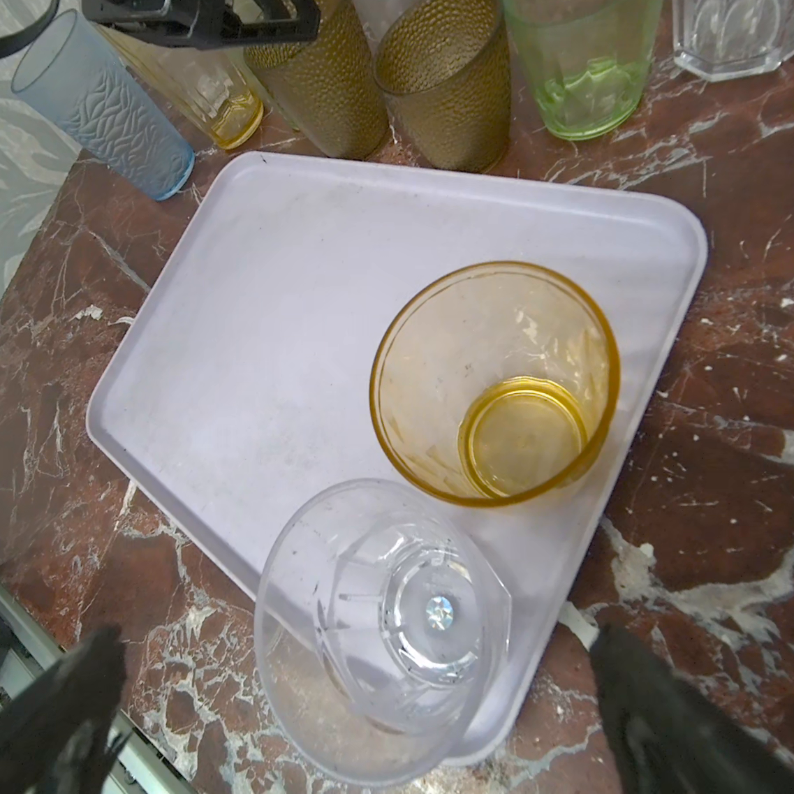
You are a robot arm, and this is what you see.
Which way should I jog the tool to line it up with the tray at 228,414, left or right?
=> From what I can see, left.
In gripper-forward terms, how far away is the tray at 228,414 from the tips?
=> Something like 23.0 centimetres.
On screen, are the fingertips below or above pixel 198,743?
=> In the image, the fingertips are above pixel 198,743.
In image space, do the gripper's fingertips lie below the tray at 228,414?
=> Yes.
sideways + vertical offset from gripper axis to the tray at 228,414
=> Move the gripper 9.3 centimetres left and 8.6 centimetres down.
